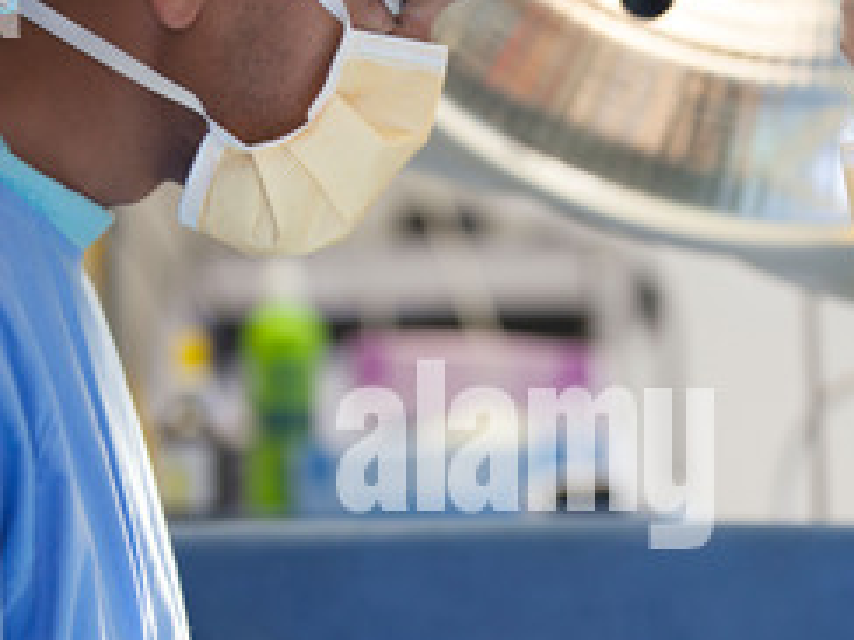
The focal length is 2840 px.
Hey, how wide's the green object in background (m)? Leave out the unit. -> 0.07
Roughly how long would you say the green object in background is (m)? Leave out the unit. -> 0.22
